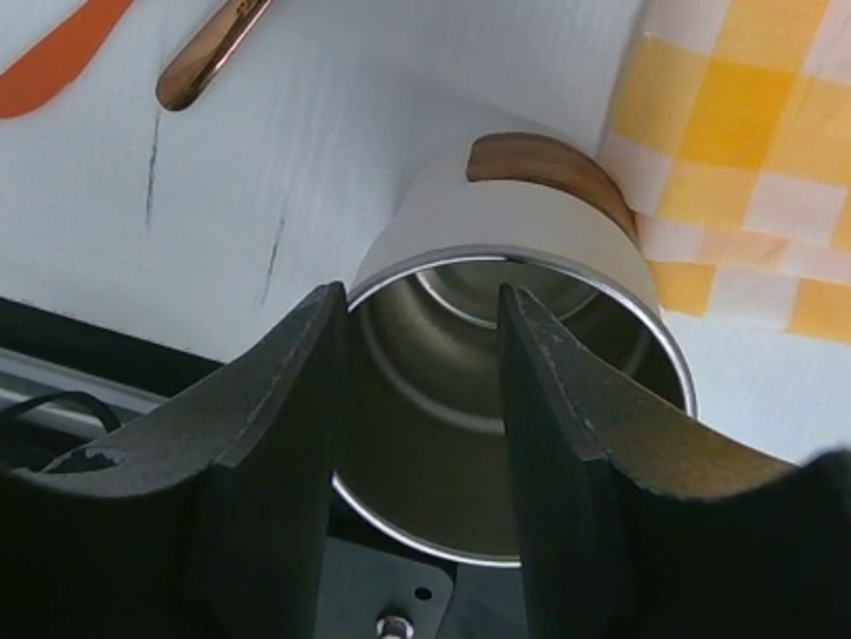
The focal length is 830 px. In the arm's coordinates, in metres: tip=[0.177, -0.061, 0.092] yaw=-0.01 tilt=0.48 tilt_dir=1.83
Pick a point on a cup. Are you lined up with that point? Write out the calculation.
Cup: at (514, 208)
Spot straight below the gripper: (439, 228)
Gap right in the image: about 0.016 m
Gap up in the image: about 0.003 m
Image right, in the arm's axes = (cos(yaw), sin(yaw)) = (cos(-0.01), sin(-0.01)) = (1.000, -0.010)
Image up, in the arm's axes = (-sin(yaw), cos(yaw)) = (0.010, 1.000)
Move = gap right * image right + gap up * image up = 0.016 * (1.000, -0.010) + 0.003 * (0.010, 1.000) = (0.016, 0.003) m
Goal = tip + move = (0.177, -0.061) + (0.016, 0.003) = (0.193, -0.058) m
Length of the move = sqrt(0.016^2 + 0.003^2) = 0.016 m
Lined up (within 0.02 m)? 0.016 < 0.02, so yes
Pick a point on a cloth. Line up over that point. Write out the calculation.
Cloth: at (849, 149)
Spot straight below the gripper: (439, 228)
Gap right in the image: about 0.098 m
Gap up in the image: about 0.005 m
Image right, in the arm's axes = (cos(yaw), sin(yaw)) = (cos(-0.01), sin(-0.01)) = (1.000, -0.010)
Image up, in the arm's axes = (-sin(yaw), cos(yaw)) = (0.010, 1.000)
Move = gap right * image right + gap up * image up = 0.098 * (1.000, -0.010) + 0.005 * (0.010, 1.000) = (0.098, 0.004) m
Goal = tip + move = (0.177, -0.061) + (0.098, 0.004) = (0.275, -0.057) m
Length of the move = sqrt(0.098^2 + 0.004^2) = 0.098 m
Lined up already (within 0.02 m)? 0.098 >= 0.02, so no
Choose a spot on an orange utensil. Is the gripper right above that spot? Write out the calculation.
Orange utensil: at (49, 68)
Spot straight below the gripper: (439, 228)
Gap right in the image: about -0.119 m
Gap up in the image: about 0.017 m
Image right, in the arm's axes = (cos(yaw), sin(yaw)) = (cos(-0.01), sin(-0.01)) = (1.000, -0.010)
Image up, in the arm's axes = (-sin(yaw), cos(yaw)) = (0.010, 1.000)
Move = gap right * image right + gap up * image up = -0.119 * (1.000, -0.010) + 0.017 * (0.010, 1.000) = (-0.119, 0.018) m
Goal = tip + move = (0.177, -0.061) + (-0.119, 0.018) = (0.058, -0.043) m
Length of the move = sqrt((-0.119)^2 + 0.018^2) = 0.120 m
Lined up (within 0.02 m)? 0.120 >= 0.02, so no
